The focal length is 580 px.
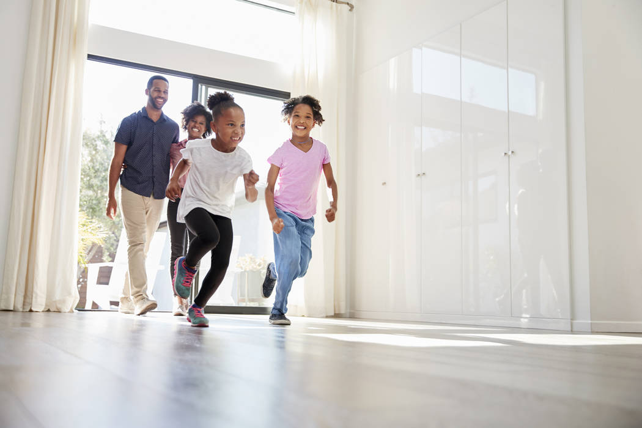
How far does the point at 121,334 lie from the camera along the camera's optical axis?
1.80m

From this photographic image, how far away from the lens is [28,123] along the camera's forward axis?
396cm

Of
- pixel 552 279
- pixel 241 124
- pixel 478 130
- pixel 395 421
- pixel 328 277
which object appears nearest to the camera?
pixel 395 421

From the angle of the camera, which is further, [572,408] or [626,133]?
[626,133]

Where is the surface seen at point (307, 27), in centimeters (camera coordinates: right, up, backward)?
(-12, 167, -515)

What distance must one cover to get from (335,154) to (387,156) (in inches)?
20.1

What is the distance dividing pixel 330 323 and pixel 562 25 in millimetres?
2245

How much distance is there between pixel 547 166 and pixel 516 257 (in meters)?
0.58

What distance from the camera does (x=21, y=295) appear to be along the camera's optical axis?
3785 millimetres

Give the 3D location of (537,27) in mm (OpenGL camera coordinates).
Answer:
(1343, 1157, -3572)

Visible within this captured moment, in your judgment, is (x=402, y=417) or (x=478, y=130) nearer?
(x=402, y=417)

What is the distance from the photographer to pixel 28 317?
286cm

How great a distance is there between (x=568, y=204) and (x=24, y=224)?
3.49 metres

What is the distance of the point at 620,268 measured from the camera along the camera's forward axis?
10.8 feet

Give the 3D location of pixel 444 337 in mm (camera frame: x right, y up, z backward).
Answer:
(459, -457, -2139)

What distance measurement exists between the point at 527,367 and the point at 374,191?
388cm

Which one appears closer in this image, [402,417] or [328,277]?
[402,417]

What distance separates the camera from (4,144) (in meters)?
3.97

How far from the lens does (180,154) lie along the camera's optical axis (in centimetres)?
377

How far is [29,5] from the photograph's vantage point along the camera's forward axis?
162 inches

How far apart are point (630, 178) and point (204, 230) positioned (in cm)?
251

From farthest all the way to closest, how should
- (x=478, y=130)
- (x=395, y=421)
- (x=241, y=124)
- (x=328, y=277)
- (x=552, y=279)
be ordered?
(x=328, y=277) > (x=478, y=130) > (x=552, y=279) > (x=241, y=124) > (x=395, y=421)

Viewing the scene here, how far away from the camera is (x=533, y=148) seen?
3.51 metres
